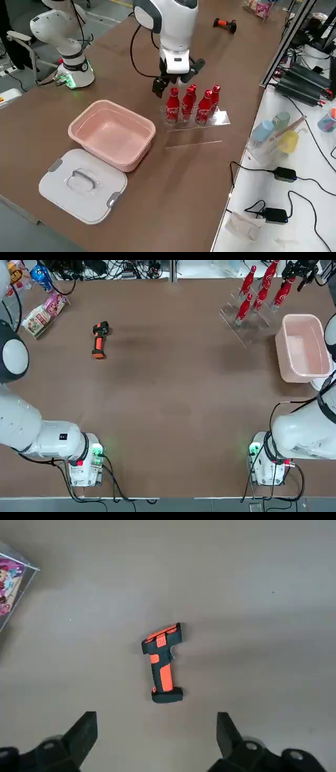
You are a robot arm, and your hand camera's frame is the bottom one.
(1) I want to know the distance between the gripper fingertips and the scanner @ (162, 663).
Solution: 340mm
